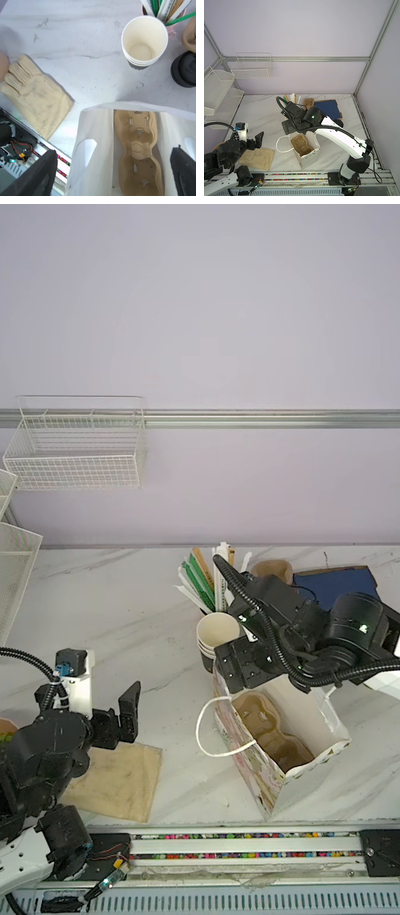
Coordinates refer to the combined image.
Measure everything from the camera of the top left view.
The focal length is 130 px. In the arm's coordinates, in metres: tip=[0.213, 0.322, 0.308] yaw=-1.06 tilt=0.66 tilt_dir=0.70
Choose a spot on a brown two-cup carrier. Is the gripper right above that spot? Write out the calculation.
Brown two-cup carrier: pixel (139, 149)
Where the gripper would land: (127, 119)
Error right in the image ≈ 0.029 m
Error up in the image ≈ -0.067 m
Image right, in the arm's axes = (cos(yaw), sin(yaw)) = (cos(-1.06), sin(-1.06)) = (0.489, -0.872)
Image up, in the arm's axes = (-sin(yaw), cos(yaw)) = (0.872, 0.489)
Move = error right · image right + error up · image up = 0.029 · (0.489, -0.872) + (-0.067) · (0.872, 0.489) = (-0.044, -0.058) m
New position = tip + move = (0.213, 0.322) + (-0.044, -0.058) = (0.169, 0.264) m
Length of the move = √((-0.044)² + (-0.058)²) = 0.073 m
Lined up (within 0.02 m)? 0.073 ≥ 0.02, so no
